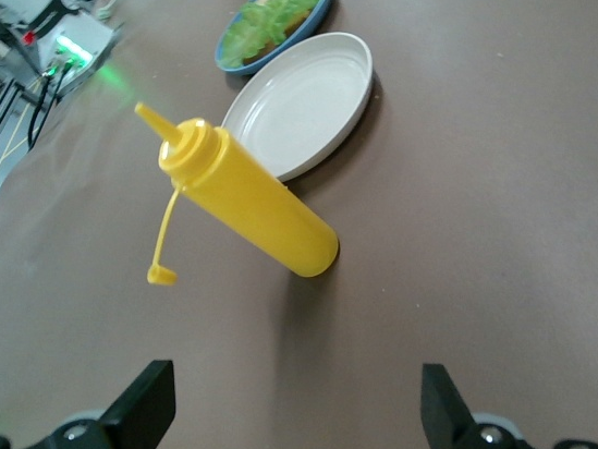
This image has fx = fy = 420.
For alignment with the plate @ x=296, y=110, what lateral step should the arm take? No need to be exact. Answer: Left: 22 millimetres.
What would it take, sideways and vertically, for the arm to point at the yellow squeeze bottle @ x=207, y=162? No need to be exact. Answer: Left: 61 millimetres, up: 82 millimetres.
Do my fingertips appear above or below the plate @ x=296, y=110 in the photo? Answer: Below.
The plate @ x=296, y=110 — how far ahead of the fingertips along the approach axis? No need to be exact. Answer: 319 millimetres.
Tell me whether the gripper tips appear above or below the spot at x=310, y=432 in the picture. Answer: Above.
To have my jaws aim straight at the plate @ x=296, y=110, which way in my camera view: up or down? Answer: Up.
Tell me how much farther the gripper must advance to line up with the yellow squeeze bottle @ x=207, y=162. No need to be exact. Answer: 97 millimetres.
